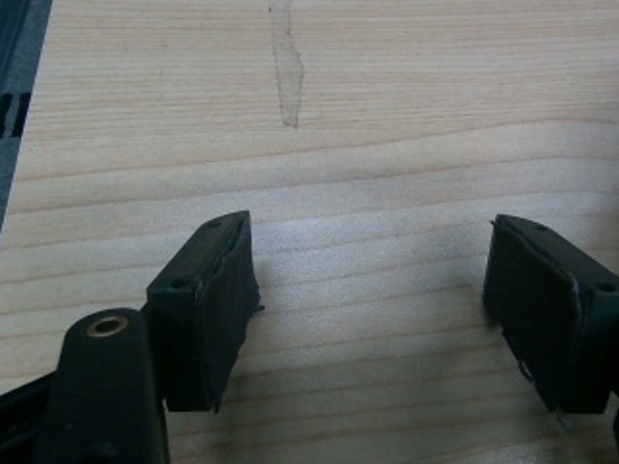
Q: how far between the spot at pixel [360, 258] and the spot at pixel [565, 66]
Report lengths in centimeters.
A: The distance from the spot at pixel [360, 258] to the spot at pixel [565, 66] is 9.9cm.
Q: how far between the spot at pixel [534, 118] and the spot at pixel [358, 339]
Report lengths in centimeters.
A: The distance from the spot at pixel [534, 118] to the spot at pixel [358, 339] is 9.0cm.
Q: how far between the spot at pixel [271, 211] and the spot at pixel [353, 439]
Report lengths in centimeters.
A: The distance from the spot at pixel [271, 211] to the spot at pixel [353, 439] is 6.3cm.
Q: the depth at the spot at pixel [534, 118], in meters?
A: The spot at pixel [534, 118] sits 0.130m from the camera.
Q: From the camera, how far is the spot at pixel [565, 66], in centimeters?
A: From where the picture was taken, the spot at pixel [565, 66] is about 13.8cm away.
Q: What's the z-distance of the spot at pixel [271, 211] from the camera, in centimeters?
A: The range from the camera to the spot at pixel [271, 211] is 12.1cm.
